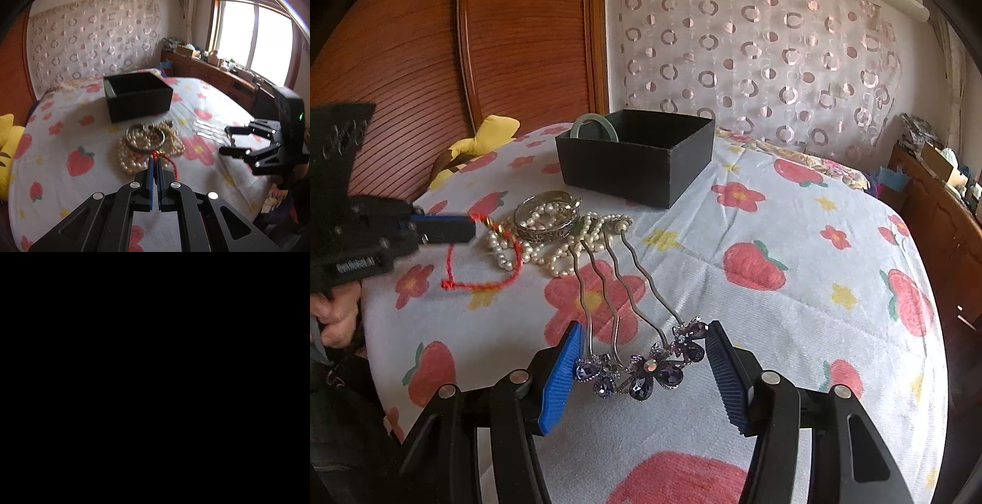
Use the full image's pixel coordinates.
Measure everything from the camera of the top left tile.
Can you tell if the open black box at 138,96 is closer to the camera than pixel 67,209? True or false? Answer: False.
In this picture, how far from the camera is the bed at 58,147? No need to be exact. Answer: About 16 cm.
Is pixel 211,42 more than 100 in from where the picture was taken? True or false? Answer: False.
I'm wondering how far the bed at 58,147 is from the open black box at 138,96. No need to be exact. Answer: About 17 cm.
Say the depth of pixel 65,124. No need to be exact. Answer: About 20 cm.
